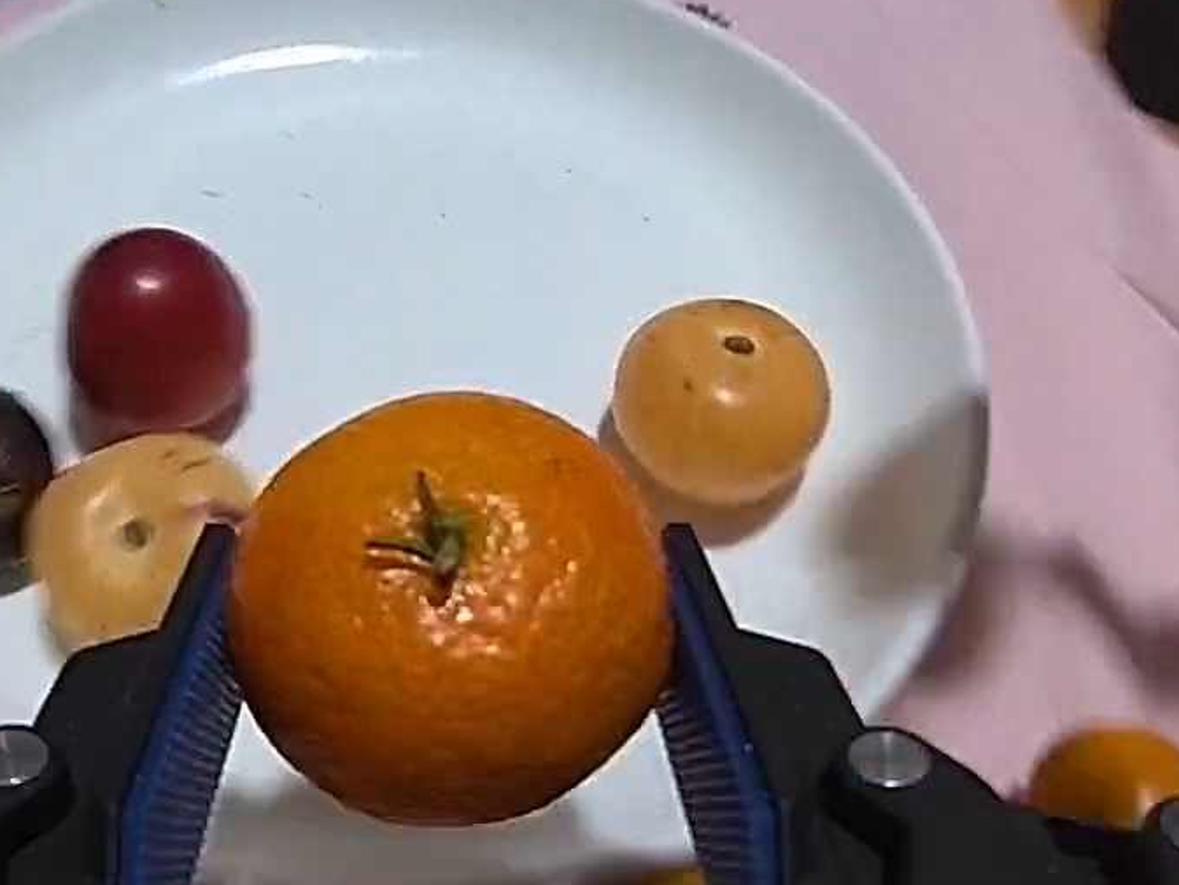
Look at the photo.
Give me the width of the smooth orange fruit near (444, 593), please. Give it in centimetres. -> 4.1
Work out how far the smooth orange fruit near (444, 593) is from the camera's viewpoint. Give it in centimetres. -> 9.0
